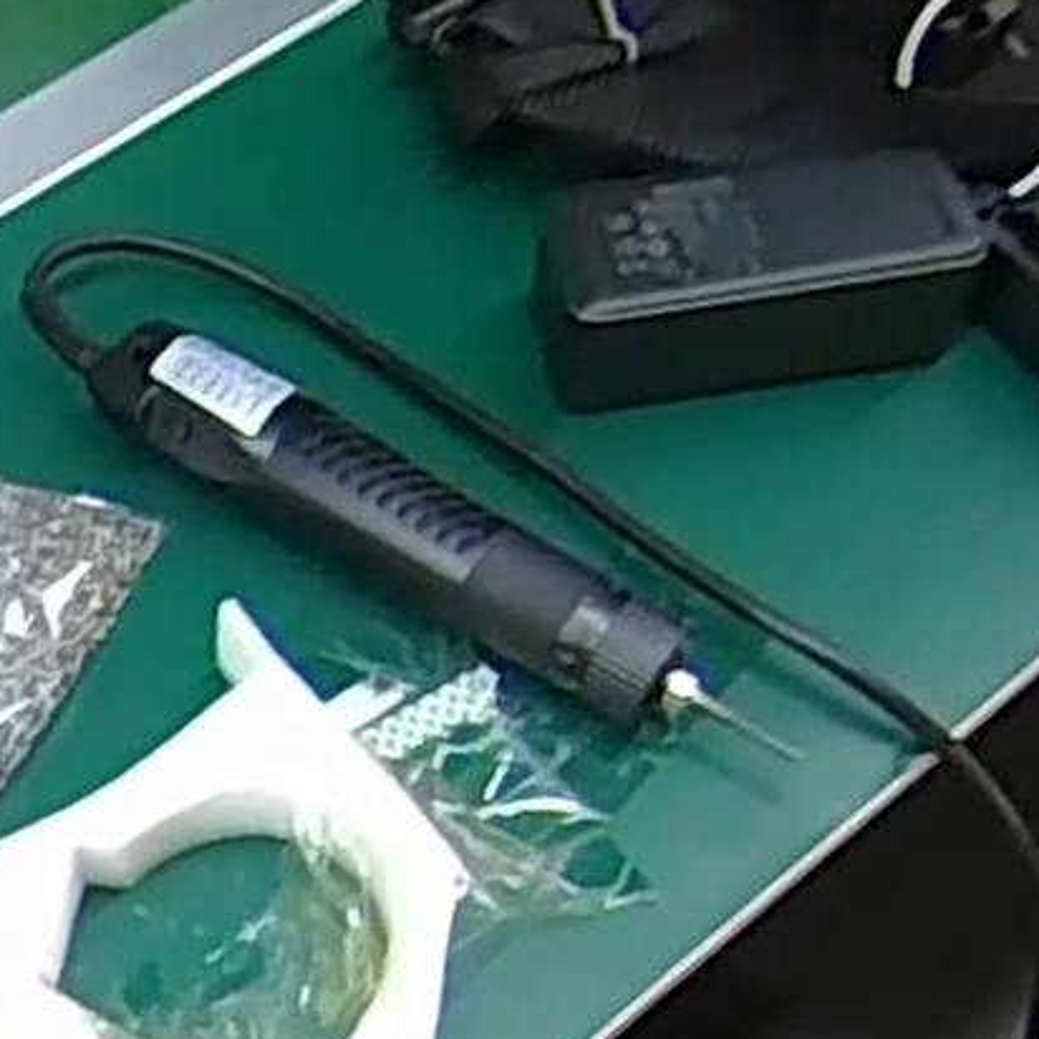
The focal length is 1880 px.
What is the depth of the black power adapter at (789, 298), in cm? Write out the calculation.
Edge pixels: (531, 304), (991, 242)
Real span ≈ 15.2 cm
Span in pixels = √((991 - 531)² + (304 - 242)²) = 464 px
Distance from the camera = focal length × real span / span in pixels = 1880 × 15.2 / 464 = 61.6 cm
